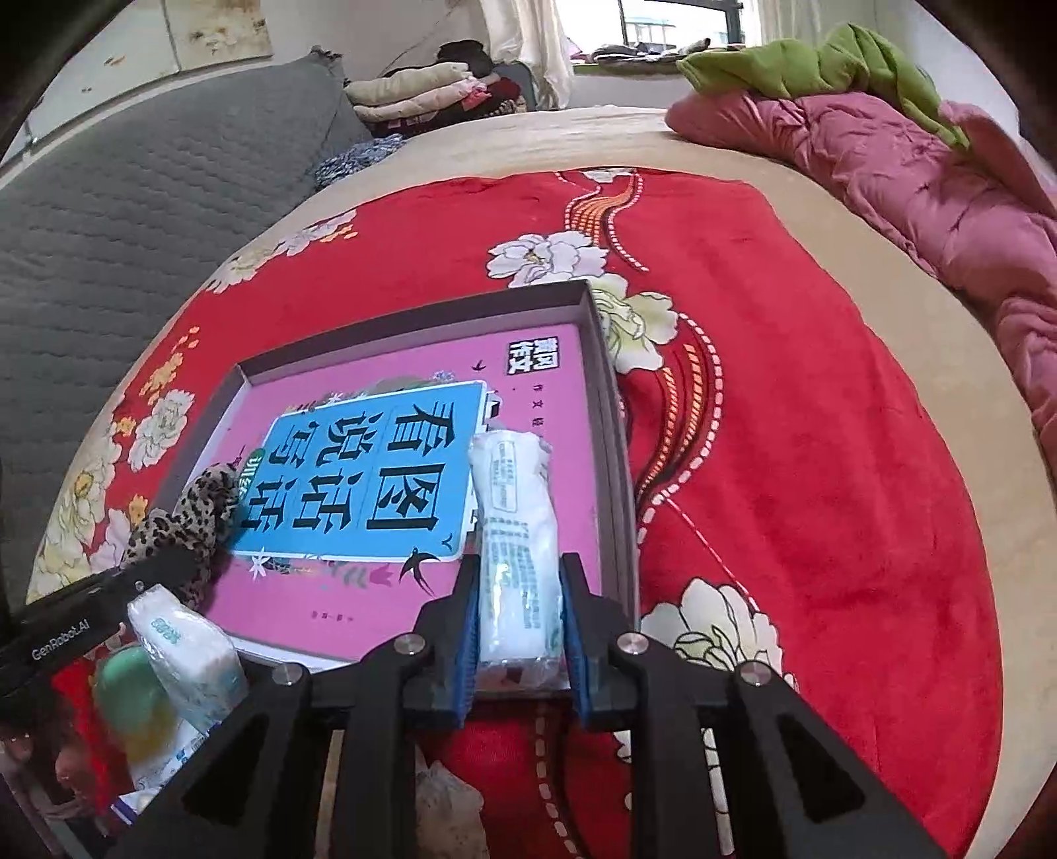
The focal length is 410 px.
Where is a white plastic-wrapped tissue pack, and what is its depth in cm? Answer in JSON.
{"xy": [516, 529], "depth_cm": 10.3}
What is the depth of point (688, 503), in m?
0.168
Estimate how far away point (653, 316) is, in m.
0.244
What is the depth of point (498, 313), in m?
0.257
